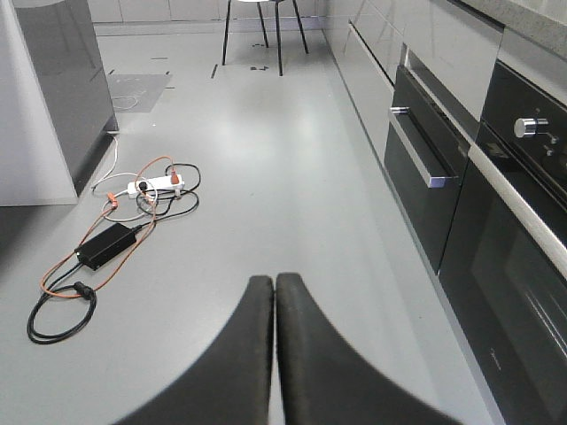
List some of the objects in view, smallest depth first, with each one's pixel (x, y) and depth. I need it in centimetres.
- gray cabinet: [459, 48]; 99.5 cm
- black power adapter: [94, 253]; 139.7 cm
- gray cabinet: [58, 112]; 159.4 cm
- black cable: [168, 196]; 174.2 cm
- white power strip: [163, 182]; 177.0 cm
- gray cabinet: [370, 90]; 193.6 cm

